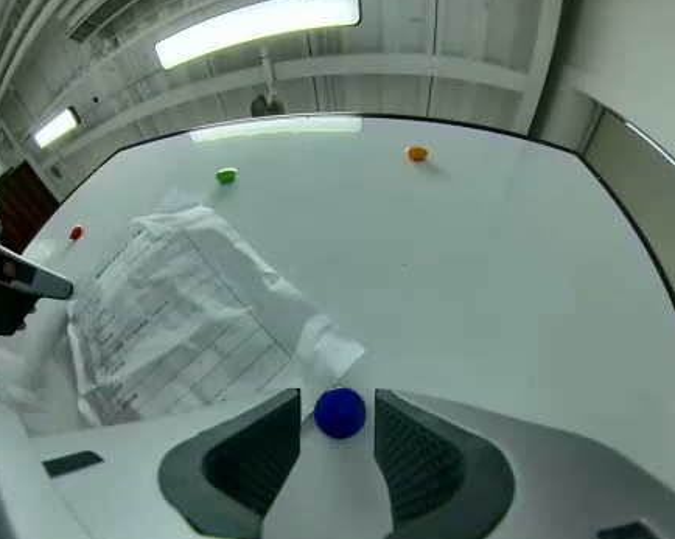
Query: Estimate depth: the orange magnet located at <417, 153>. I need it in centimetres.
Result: 29.7 cm
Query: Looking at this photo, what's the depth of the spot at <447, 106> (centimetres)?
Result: 127.9 cm
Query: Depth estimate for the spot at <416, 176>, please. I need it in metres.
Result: 0.279 m
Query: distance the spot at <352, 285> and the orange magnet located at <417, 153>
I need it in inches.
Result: 9.0 in
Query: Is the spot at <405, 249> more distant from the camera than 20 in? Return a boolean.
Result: false
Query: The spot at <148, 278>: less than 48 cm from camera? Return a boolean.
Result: true
